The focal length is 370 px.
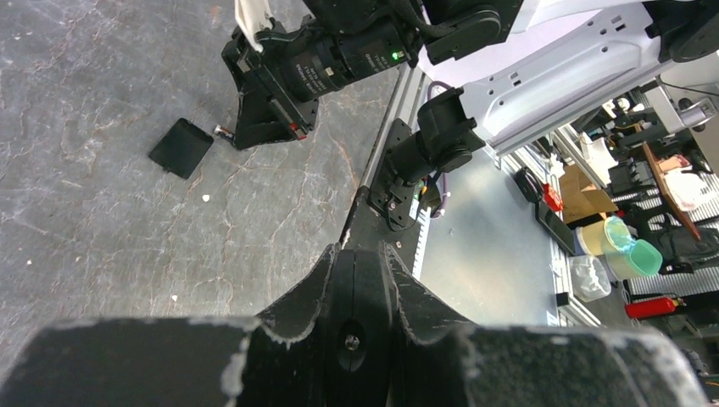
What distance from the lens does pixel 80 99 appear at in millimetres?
311

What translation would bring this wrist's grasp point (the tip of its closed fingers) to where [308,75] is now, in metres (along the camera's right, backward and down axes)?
(-0.045, -0.153, -0.125)

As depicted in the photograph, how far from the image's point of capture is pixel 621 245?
2.470m

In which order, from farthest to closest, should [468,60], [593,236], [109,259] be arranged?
[593,236] → [468,60] → [109,259]

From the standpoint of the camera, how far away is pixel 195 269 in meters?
0.319

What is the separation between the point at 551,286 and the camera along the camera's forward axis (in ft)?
2.524

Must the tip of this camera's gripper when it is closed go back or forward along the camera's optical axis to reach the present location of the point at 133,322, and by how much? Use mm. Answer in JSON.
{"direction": "back", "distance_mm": 114}

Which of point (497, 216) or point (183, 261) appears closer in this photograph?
point (183, 261)

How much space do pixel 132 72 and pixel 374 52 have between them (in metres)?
0.243

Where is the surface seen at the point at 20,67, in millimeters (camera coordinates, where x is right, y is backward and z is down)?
(-278, -292, -110)

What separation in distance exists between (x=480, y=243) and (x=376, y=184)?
25.2 centimetres

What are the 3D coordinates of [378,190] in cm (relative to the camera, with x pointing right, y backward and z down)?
(1.9, -51.0, -1.9)

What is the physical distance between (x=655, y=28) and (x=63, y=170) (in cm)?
53.8

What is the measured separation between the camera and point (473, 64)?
28.75 inches

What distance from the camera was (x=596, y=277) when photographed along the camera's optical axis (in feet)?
7.874

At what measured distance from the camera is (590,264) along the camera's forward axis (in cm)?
242.4

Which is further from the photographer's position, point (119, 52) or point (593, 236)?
point (593, 236)

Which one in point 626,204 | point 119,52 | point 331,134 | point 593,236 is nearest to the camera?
point 119,52

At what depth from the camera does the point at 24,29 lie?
0.305m

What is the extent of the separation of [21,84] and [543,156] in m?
1.079

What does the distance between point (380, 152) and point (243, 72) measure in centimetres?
28.9

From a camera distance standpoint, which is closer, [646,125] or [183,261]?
[183,261]

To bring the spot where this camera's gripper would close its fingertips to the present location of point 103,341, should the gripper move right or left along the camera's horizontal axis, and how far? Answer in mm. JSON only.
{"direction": "left", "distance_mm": 22}

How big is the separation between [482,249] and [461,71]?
371mm

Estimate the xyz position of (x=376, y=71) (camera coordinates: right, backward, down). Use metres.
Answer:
(0.010, -0.300, -0.109)

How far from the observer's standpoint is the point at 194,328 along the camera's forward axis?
0.035 metres

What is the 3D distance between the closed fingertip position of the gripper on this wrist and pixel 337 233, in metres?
0.296
